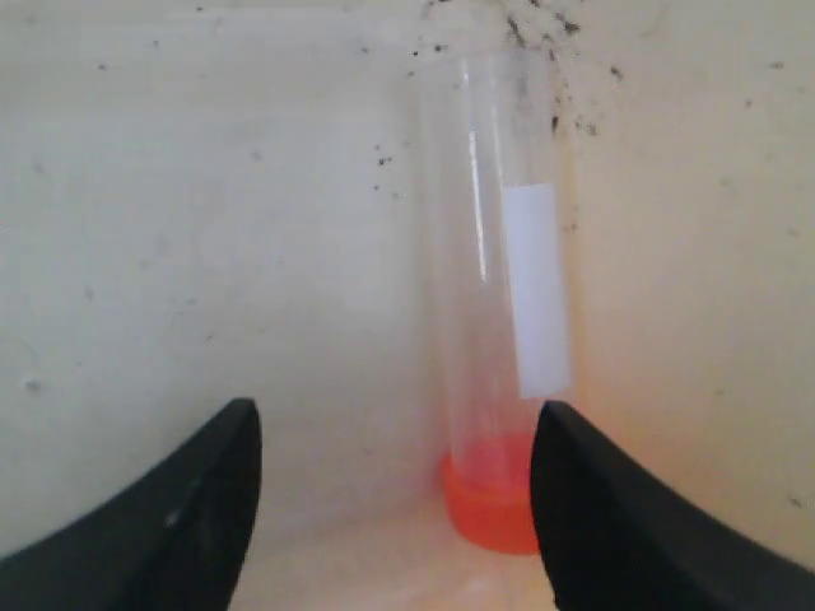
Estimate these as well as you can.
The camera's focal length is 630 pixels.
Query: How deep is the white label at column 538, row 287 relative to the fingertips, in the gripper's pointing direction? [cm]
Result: 3.2 centimetres
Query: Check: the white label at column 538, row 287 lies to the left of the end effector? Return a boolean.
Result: false
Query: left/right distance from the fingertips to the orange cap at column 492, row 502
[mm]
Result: 20 millimetres to the right
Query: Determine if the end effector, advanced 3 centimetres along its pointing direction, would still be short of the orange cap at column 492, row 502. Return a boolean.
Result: false
